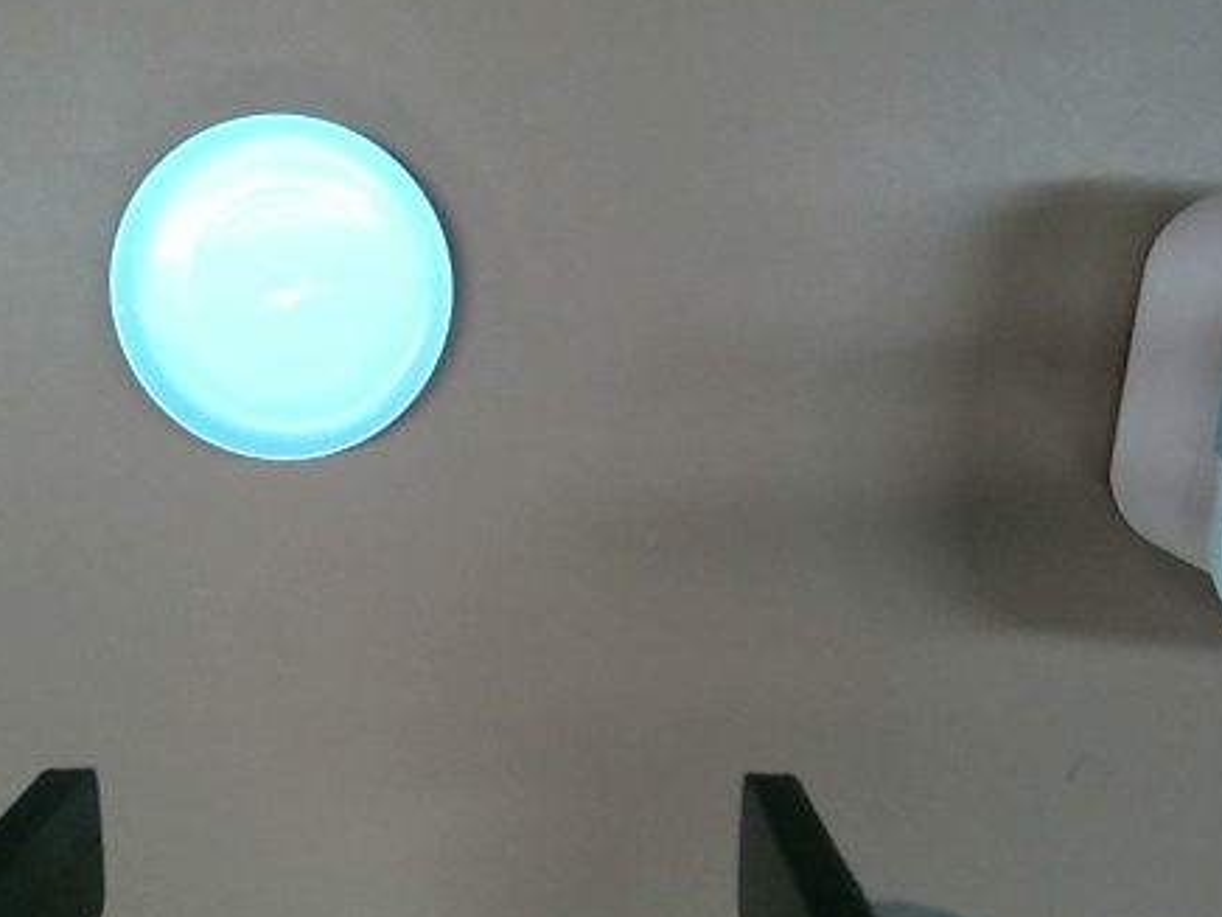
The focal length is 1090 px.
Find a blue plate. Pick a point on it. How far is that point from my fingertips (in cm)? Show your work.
Where the fingertips would meet: at (419, 835), depth ≈ 16.4 cm
Blue plate: at (281, 287), depth ≈ 59.5 cm
Forward = object depth - fingertip depth = 59.5 - 16.4 = 43.1 cm
Right of the fingertips ≈ -10.2 cm
Down from the fingertips ≈ -13.7 cm
Distance = sqrt(forward^2 + right^2 + down^2) = sqrt(43.1^2 + (-10.2)^2 + (-13.7)^2) = 46.4 cm
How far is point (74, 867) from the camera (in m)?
0.144
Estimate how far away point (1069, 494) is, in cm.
61.4
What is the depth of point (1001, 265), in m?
0.595
